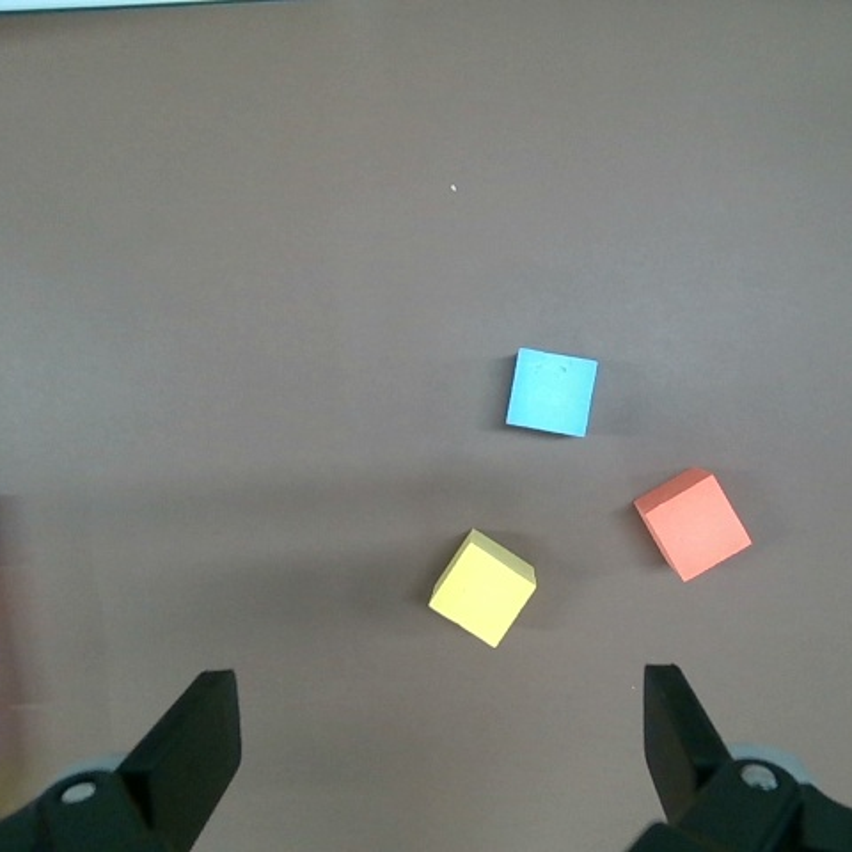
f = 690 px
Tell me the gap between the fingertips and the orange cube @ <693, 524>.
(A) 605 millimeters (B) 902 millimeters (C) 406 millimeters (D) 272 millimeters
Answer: C
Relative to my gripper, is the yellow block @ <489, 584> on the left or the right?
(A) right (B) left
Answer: A
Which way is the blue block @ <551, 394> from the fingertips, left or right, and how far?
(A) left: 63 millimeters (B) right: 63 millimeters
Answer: B
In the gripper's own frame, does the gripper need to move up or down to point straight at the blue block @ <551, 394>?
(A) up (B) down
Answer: A
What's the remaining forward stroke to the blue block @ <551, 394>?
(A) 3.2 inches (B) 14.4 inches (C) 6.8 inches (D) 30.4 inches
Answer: B
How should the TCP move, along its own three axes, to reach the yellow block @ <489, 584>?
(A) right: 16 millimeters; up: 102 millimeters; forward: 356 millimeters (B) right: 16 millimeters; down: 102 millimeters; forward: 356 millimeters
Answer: B
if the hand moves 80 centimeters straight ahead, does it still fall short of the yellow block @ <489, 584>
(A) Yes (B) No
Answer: B
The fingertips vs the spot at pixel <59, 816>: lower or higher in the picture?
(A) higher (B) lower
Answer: A
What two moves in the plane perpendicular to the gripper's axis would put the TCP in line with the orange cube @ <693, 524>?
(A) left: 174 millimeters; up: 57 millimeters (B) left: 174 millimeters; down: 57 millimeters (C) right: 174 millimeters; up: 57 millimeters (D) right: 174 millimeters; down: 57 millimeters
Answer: D
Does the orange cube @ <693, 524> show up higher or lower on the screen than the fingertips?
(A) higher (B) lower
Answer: A
